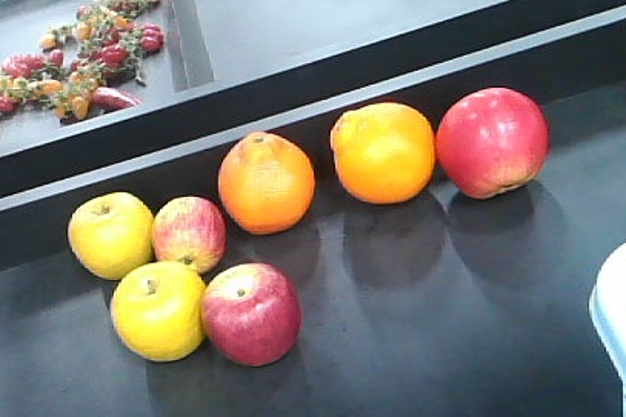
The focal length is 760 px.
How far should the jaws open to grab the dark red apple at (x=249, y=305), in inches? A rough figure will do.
3in

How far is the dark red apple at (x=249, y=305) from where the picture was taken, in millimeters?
573mm

